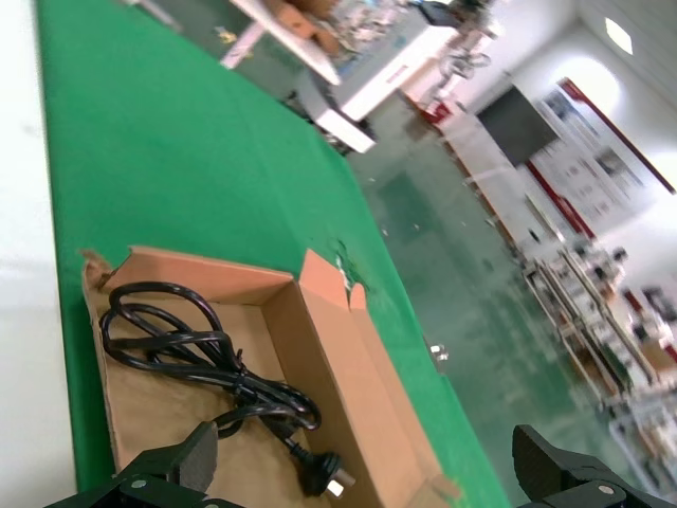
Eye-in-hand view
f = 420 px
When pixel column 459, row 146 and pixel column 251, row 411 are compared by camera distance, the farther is pixel column 459, row 146.
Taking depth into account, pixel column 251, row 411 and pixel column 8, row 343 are 15.8 cm apart.
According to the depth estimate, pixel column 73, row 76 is 41.7 cm from the camera.
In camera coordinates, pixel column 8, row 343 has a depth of 24.5 cm.
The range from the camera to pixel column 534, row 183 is 614.1 cm.
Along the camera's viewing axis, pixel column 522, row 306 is 528.6 cm out.
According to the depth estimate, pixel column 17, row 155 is 32.1 cm from the camera.
